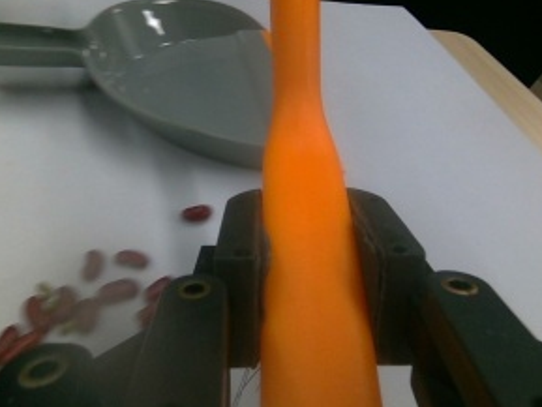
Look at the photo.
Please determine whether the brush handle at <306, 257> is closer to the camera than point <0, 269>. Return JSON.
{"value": true}
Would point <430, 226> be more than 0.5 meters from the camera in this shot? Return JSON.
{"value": false}
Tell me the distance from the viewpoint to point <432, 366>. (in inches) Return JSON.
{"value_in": 3}
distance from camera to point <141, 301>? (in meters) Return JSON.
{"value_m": 0.17}
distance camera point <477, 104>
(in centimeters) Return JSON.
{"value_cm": 35}
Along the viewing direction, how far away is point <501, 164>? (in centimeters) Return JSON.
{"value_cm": 29}
